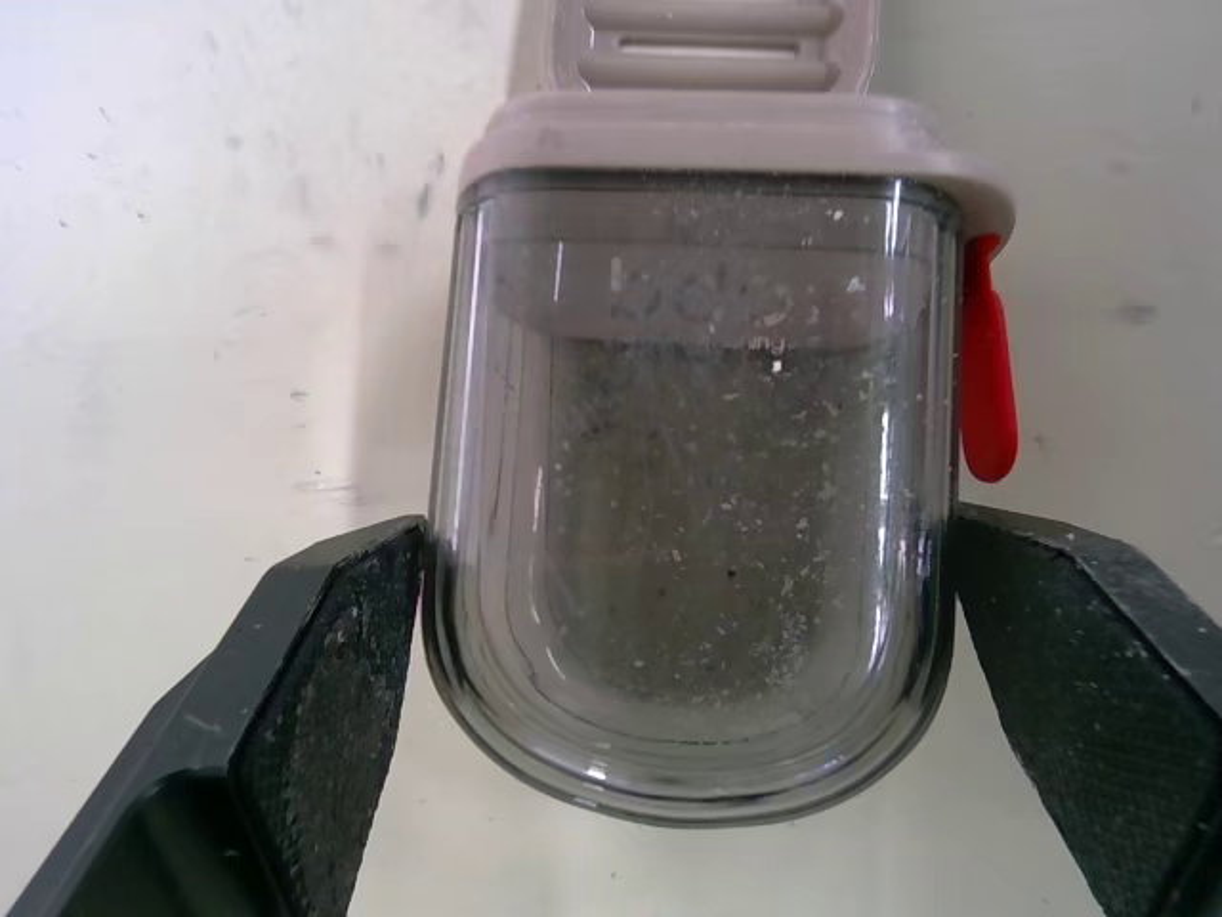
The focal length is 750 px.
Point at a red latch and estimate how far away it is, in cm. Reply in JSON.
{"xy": [982, 384], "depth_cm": 9.3}
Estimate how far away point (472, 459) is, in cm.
9.2
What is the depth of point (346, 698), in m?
0.075
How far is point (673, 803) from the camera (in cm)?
8.8
